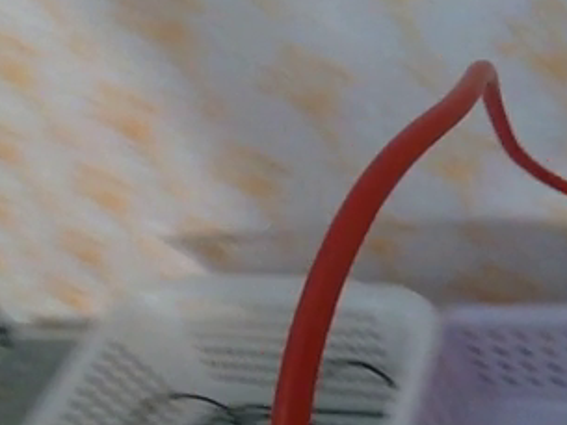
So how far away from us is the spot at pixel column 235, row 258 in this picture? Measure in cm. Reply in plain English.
58 centimetres, roughly.
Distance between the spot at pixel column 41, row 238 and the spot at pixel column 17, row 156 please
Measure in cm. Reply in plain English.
~10 centimetres
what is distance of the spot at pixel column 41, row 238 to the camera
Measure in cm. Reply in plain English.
I'd estimate 66 centimetres.
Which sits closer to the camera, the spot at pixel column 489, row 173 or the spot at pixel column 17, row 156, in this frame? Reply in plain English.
The spot at pixel column 489, row 173, it seems.
